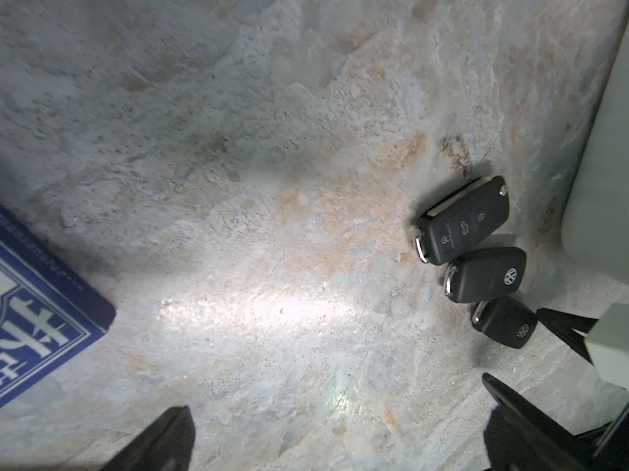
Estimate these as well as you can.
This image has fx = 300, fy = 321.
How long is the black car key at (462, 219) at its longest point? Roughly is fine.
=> approx. 65 mm
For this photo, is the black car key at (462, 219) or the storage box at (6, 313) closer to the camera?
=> the storage box
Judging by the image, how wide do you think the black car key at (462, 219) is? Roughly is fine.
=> approx. 34 mm
